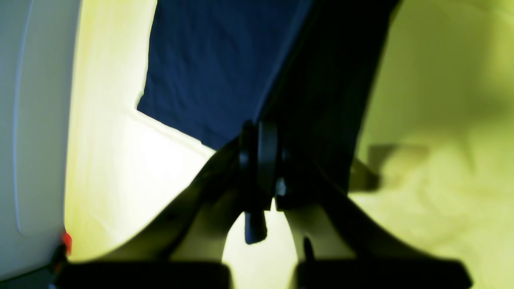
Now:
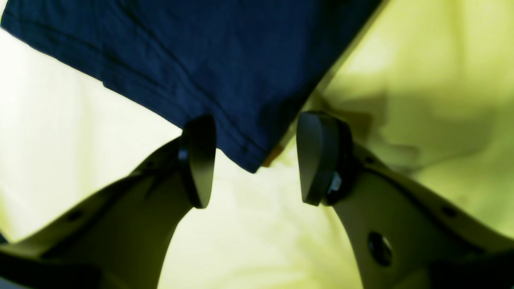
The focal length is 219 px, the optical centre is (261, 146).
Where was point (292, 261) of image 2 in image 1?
out of view
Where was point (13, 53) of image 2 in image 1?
[164, 148]
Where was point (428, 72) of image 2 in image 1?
[452, 174]
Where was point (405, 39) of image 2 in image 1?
[432, 154]
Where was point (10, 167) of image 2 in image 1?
[135, 222]
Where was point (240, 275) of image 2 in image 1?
out of view
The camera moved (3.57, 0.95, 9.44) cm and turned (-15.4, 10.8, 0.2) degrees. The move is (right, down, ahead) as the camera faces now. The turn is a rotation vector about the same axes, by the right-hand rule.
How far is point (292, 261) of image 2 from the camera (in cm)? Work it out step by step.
Same point in image 1: out of view, so can't triangulate
Depth ≈ 20.2 cm
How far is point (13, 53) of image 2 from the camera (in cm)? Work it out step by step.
Same point in image 1: (164, 148)
Lens distortion: too large to triangulate
Depth ≈ 22.8 cm
